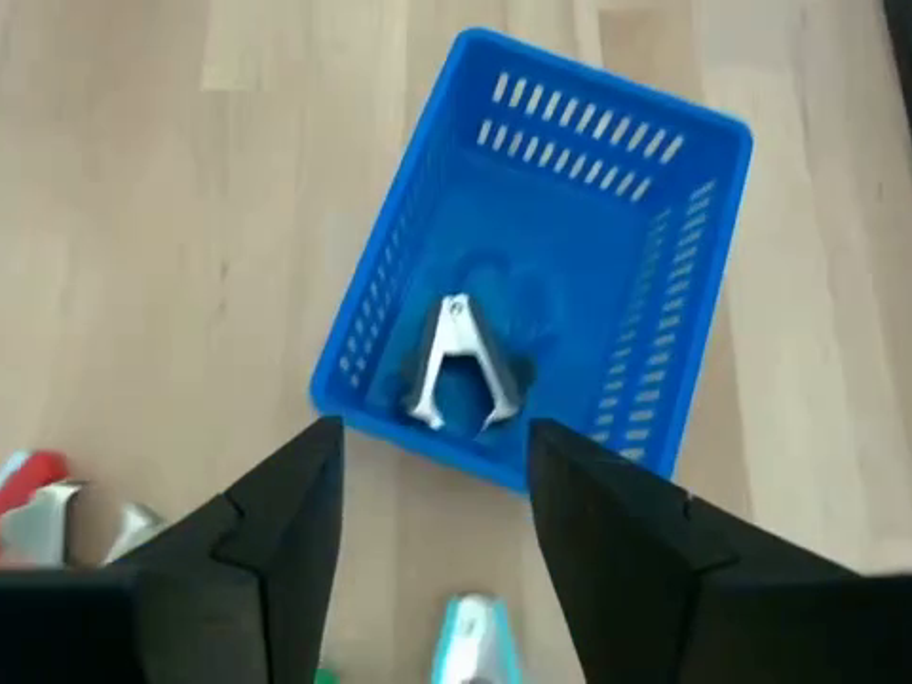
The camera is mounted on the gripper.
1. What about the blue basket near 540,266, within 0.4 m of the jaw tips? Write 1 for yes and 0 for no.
1
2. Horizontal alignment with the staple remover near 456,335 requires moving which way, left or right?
The answer is right.
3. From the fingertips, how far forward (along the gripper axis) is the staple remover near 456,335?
0.13 m along the approach axis.
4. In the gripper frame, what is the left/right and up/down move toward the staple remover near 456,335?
Move the gripper 0.02 m to the right and 0.03 m down.
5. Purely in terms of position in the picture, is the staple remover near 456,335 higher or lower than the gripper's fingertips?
The staple remover near 456,335 is higher in the picture.
